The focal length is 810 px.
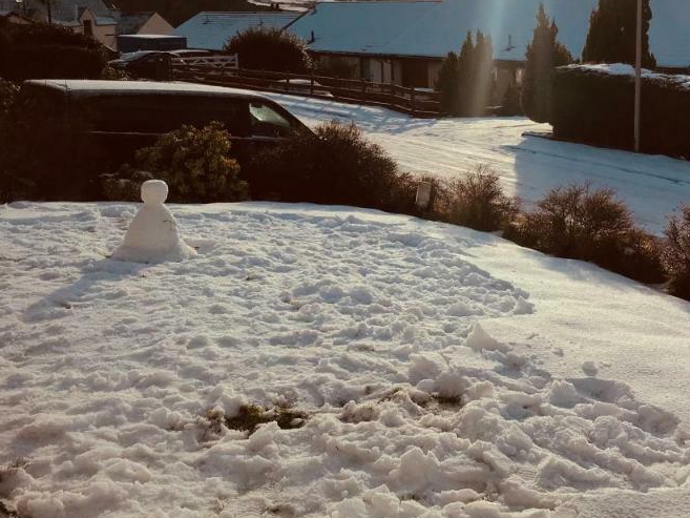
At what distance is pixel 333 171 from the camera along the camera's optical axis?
11.6 m

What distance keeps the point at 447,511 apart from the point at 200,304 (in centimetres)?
340

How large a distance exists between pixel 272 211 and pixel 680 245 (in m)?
4.83

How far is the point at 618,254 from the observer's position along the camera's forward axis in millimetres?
8959

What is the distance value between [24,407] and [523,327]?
3.56 m

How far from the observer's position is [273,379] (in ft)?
18.2

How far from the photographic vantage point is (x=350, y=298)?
7.07 m

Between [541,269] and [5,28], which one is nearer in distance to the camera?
[541,269]

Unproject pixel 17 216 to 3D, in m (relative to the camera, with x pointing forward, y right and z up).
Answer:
(9.21, -3.53, 0.48)

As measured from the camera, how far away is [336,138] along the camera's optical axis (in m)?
11.9

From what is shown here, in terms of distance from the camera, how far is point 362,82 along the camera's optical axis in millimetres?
29572

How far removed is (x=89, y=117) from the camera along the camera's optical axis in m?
11.3

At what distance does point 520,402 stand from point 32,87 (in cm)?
919

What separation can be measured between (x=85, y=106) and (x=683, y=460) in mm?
9306

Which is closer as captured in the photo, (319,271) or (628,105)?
(319,271)

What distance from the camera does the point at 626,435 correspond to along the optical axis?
475 centimetres

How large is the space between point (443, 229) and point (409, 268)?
6.54 feet

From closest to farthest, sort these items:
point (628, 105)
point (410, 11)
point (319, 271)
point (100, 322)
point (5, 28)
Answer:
1. point (100, 322)
2. point (319, 271)
3. point (628, 105)
4. point (5, 28)
5. point (410, 11)

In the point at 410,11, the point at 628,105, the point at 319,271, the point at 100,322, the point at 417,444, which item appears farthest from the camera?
the point at 410,11

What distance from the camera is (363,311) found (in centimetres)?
678

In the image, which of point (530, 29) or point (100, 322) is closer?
point (100, 322)

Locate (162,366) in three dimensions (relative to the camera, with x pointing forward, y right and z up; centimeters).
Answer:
(575, -122, -71)

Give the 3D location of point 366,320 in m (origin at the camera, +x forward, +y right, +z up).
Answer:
(6.56, 0.18, -0.48)
